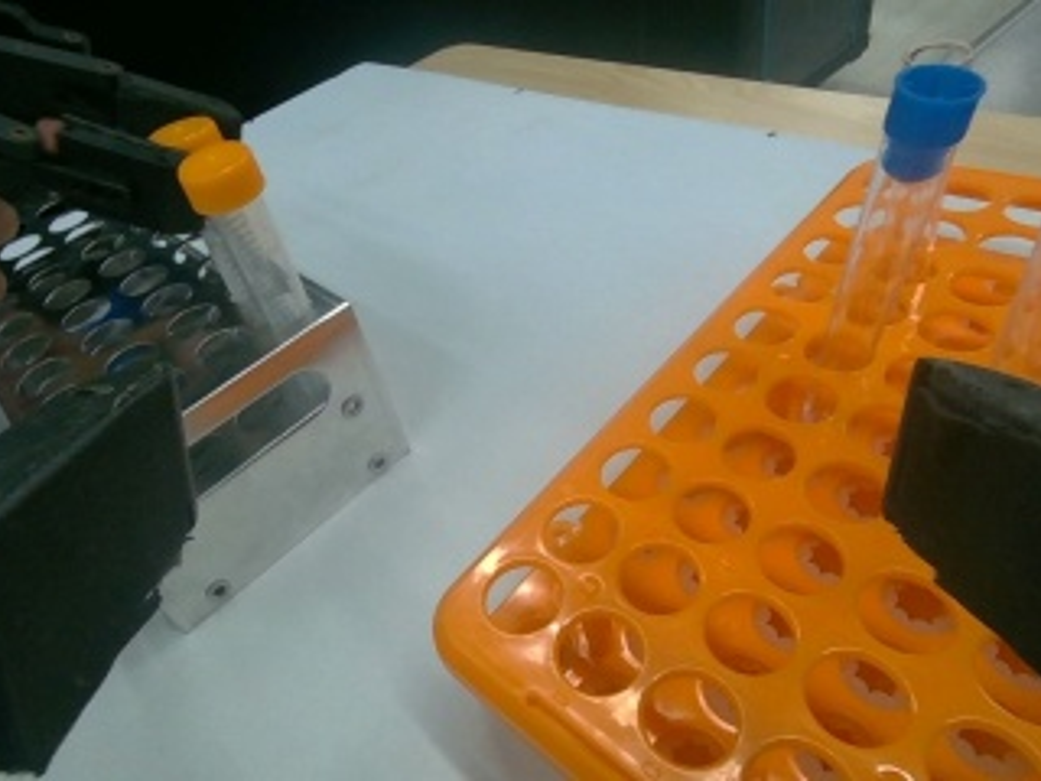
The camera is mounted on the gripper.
Operator: If the image were spun a whole turn in its own plane, would the blue cap @ x=941, y=89 lie to the left or right of the orange cap @ x=222, y=174?
Robot: right
Operator: To narrow the gap between the blue cap @ x=941, y=89 and the orange cap @ x=222, y=174 by nudging only the orange cap @ x=222, y=174, which side of the orange cap @ x=222, y=174 do you touch, right or left, in the camera's view?
Robot: left
